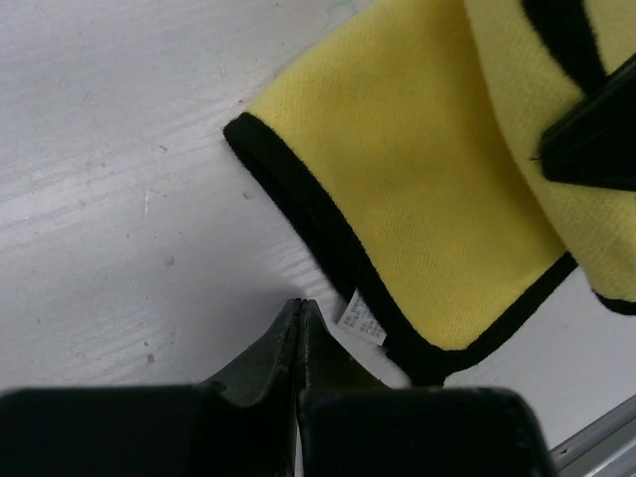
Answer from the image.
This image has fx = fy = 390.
### I'd like to know which is nearer the camera: the spot at pixel (x=306, y=312) or the spot at pixel (x=324, y=273).
The spot at pixel (x=306, y=312).

### Estimate depth: the spot at pixel (x=143, y=200).
Approximately 13.6 centimeters.

### Which has the lower depth value, the spot at pixel (x=481, y=127) or the spot at pixel (x=284, y=310)?
The spot at pixel (x=284, y=310).

### Find the depth of the spot at pixel (x=207, y=333).
Approximately 14.5 centimeters.

### The spot at pixel (x=465, y=33): less than 10 centimeters from camera? Reply YES or NO.
NO.

